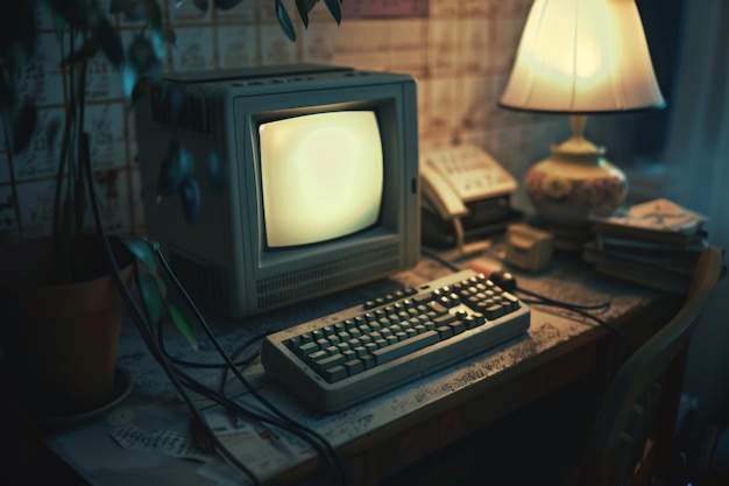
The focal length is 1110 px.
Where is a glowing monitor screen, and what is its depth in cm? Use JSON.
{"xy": [320, 176], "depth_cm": 172.0}
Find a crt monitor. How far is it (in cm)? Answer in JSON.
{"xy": [285, 181], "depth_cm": 168.4}
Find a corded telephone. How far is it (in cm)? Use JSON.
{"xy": [462, 195], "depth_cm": 203.0}
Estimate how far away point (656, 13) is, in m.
2.37
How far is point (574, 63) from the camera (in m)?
1.90
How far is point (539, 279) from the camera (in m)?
1.89
